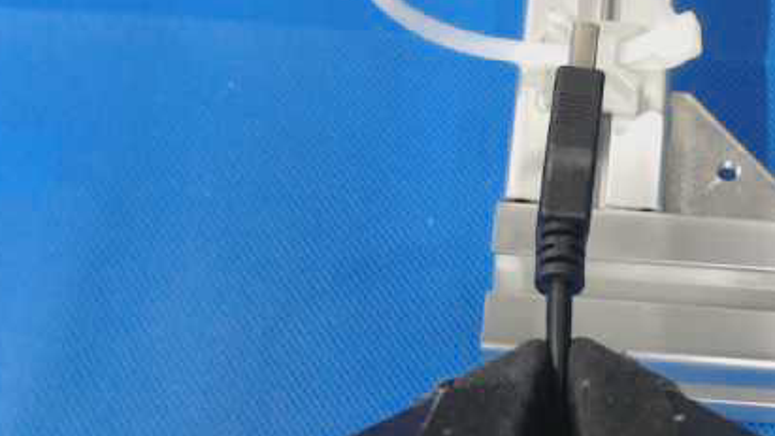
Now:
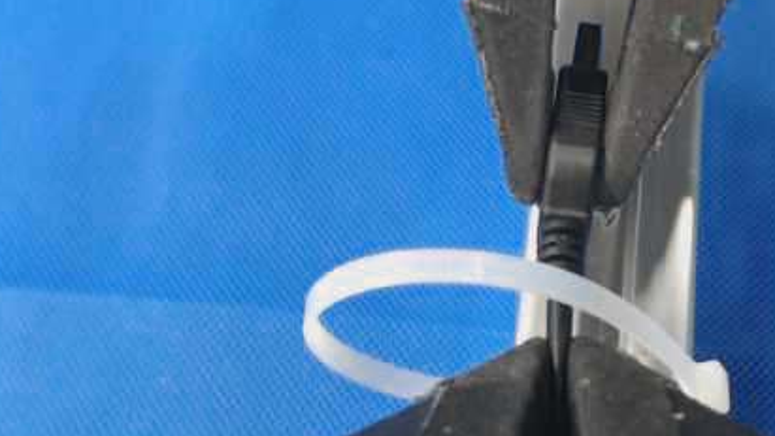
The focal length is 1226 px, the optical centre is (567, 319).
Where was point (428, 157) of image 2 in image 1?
out of view
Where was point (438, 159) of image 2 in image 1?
out of view
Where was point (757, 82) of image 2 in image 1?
out of view
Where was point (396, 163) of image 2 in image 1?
out of view
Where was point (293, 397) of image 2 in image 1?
[337, 97]
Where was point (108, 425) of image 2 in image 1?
[182, 121]
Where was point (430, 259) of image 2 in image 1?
out of view
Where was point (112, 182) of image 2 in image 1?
out of view
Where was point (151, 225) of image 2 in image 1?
out of view
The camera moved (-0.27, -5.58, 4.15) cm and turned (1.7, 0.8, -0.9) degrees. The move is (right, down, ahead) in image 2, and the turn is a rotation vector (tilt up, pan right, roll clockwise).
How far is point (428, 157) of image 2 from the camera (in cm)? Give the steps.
Same point in image 1: out of view, so can't triangulate
Depth ≈ 25.2 cm
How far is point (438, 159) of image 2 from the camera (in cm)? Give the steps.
Same point in image 1: out of view, so can't triangulate
Depth ≈ 25.2 cm
